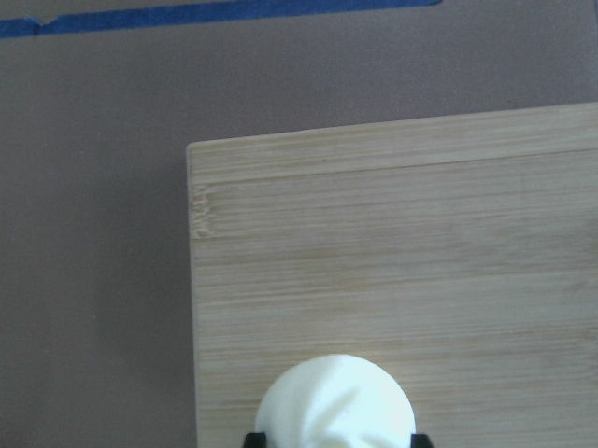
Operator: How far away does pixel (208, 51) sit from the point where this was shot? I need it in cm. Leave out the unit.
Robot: 20.6
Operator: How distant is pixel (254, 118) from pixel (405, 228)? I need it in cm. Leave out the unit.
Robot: 8.6
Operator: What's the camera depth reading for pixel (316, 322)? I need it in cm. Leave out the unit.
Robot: 17.1
